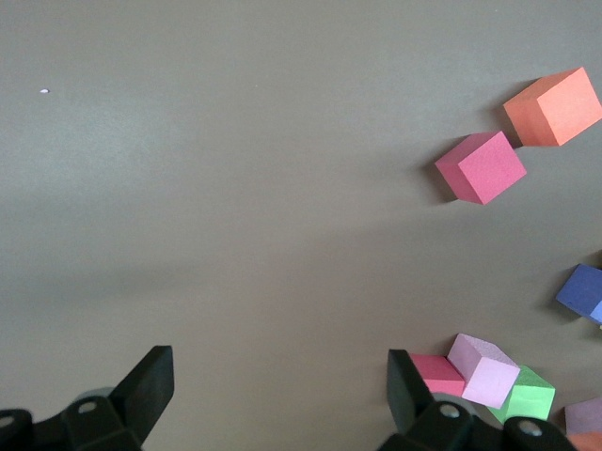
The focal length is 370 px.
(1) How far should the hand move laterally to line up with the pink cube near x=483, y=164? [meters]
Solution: 0.210 meters right
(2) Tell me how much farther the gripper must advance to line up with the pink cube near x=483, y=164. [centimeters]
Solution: 25.0 centimeters
